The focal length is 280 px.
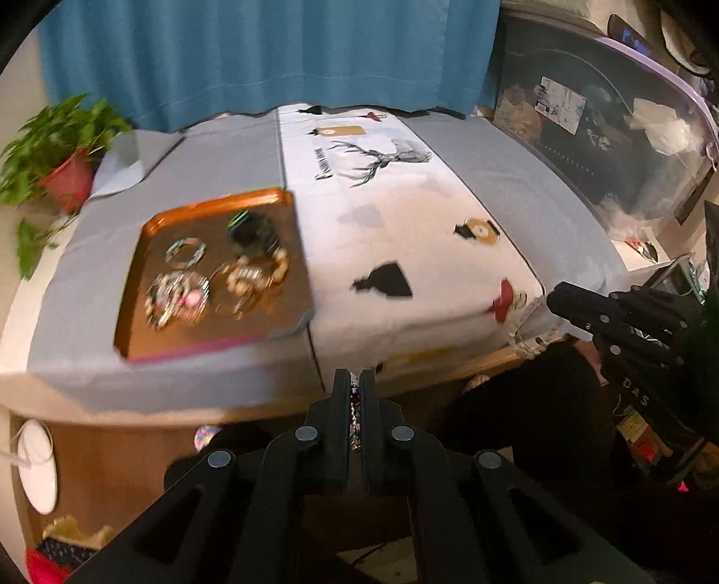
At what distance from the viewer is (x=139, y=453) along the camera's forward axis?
56.3 cm

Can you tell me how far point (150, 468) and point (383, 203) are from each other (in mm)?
943

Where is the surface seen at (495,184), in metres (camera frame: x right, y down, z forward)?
(0.274, -0.220, 0.496)

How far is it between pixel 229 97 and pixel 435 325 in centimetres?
76.4

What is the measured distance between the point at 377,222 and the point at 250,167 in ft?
0.929

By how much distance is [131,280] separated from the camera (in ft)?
0.963

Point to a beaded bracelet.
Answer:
(354, 415)

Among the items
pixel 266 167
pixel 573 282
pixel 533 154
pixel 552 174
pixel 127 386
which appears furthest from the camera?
pixel 533 154

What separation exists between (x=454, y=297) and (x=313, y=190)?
0.890ft

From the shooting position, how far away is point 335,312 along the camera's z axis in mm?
299

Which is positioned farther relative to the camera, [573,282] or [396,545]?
[396,545]

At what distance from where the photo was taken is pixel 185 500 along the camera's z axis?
0.043 metres

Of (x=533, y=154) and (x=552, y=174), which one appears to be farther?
(x=533, y=154)

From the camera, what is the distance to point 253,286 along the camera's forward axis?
0.998ft

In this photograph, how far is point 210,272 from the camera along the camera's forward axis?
0.321 metres

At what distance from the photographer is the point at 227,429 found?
0.579m

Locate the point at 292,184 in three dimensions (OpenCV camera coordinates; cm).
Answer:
(-11.0, -17.8, 43.6)

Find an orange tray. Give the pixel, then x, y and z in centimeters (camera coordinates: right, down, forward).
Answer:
[137,268], at (-31.5, -3.7, 31.2)

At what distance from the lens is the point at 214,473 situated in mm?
53

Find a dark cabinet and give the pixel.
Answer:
[611, 144]
